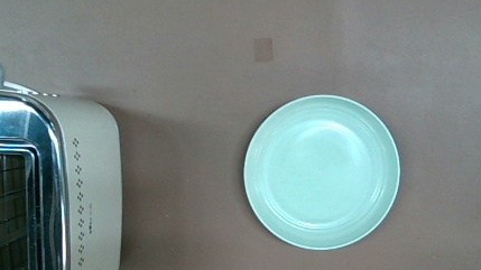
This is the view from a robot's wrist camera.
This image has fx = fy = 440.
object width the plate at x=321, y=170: 7.9 in.
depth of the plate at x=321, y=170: 22.4 in.
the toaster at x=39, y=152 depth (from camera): 15.0 in.
